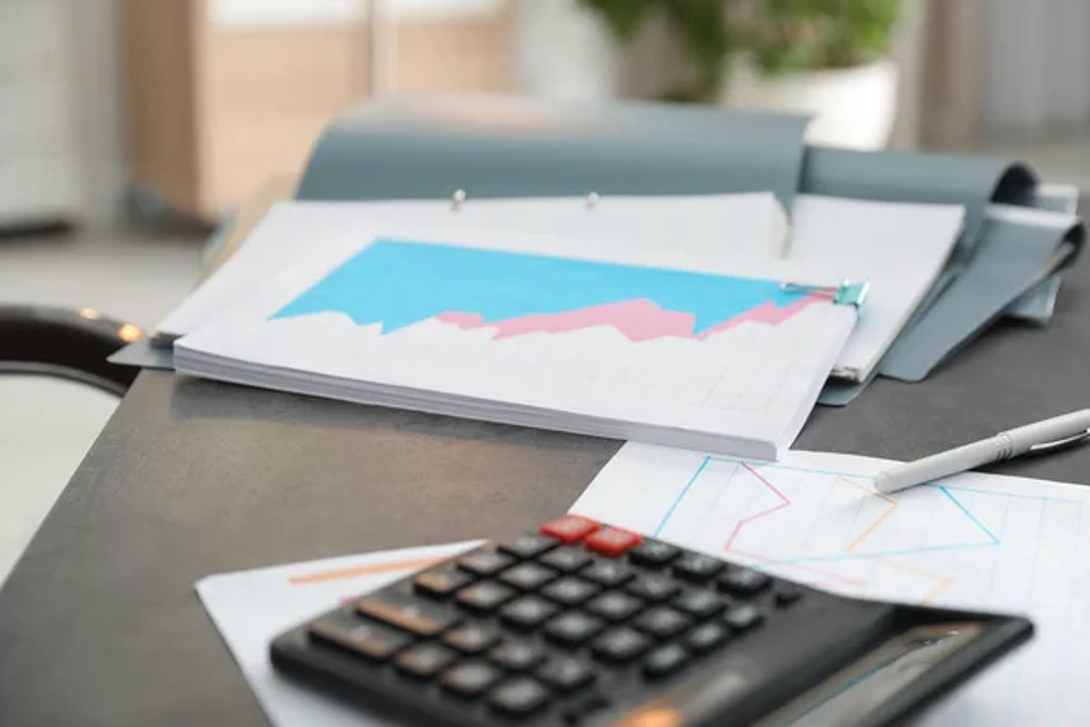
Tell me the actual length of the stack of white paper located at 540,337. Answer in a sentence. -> Tip to tip, the stack of white paper located at 540,337 measures about 260 mm.
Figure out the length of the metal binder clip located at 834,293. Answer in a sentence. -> In the real world, the longest dimension of the metal binder clip located at 834,293 is about 36 mm.
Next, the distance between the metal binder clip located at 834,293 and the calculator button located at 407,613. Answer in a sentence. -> As the crow flies, the metal binder clip located at 834,293 to the calculator button located at 407,613 is 343 mm.
